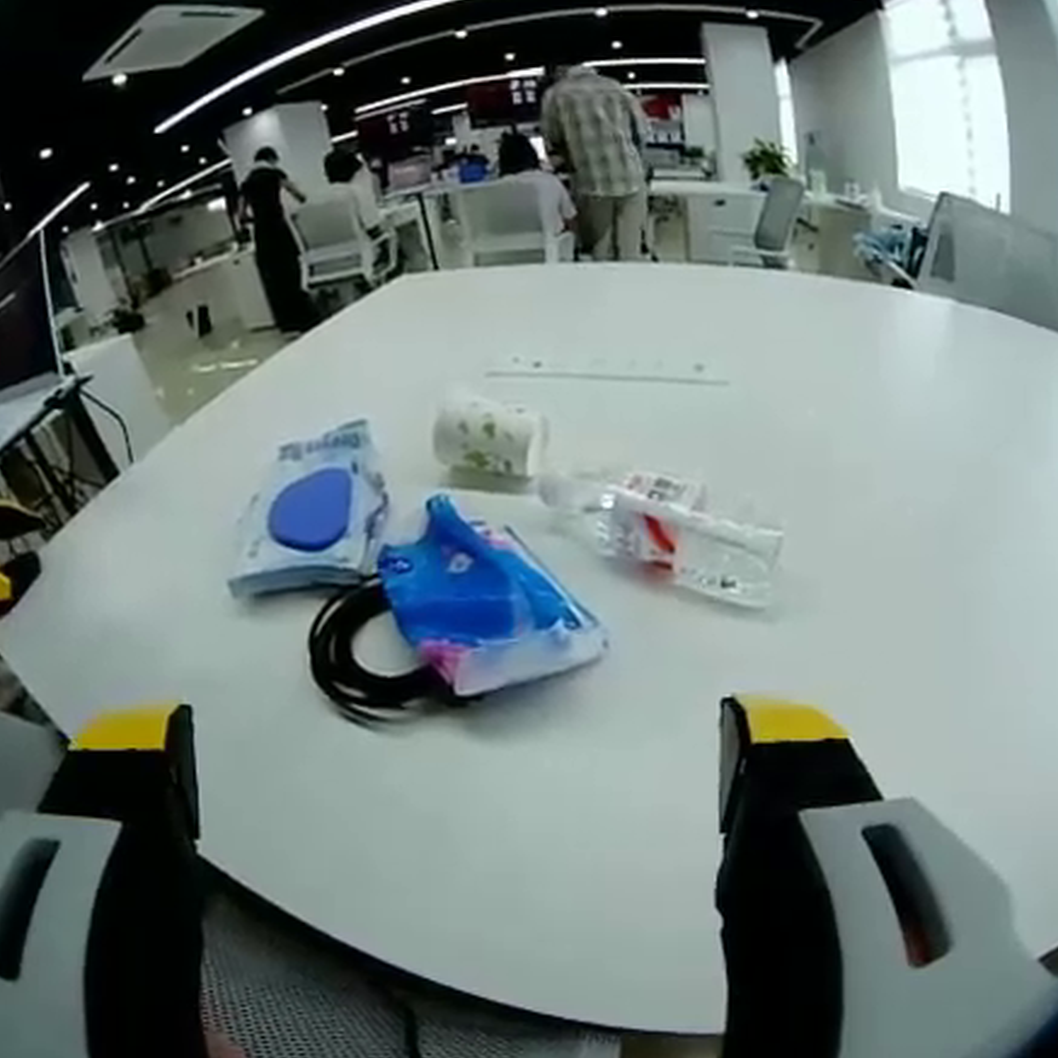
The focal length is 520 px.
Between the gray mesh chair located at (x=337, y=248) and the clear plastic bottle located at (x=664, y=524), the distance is 2.997 metres.
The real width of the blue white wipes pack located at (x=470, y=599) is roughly 0.079 metres.
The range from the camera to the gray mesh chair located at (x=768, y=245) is 1.851 metres.
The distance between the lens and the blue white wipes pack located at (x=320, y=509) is 0.417 metres.
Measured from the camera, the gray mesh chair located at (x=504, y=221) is 2.367 metres away.
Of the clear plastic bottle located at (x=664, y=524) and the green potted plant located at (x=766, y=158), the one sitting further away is the green potted plant.
